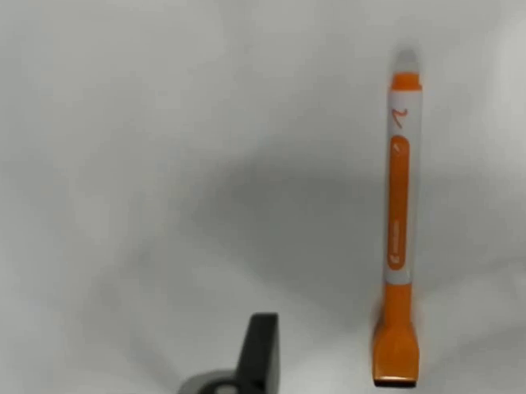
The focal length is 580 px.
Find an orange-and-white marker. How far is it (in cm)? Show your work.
Position in the image: (399, 204)
Edge pixels: (395, 387), (398, 51)
Span in the image = √((398 - 395)² + (387 - 51)²) = 336 px
Physical span ≈ 12.9 cm
Depth = focal length · physical span / span in the image = 580 · 12.9 / 336 = 22.3 cm
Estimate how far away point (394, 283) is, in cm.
22.4
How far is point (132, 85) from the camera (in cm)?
20.2
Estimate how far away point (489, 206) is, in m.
0.213
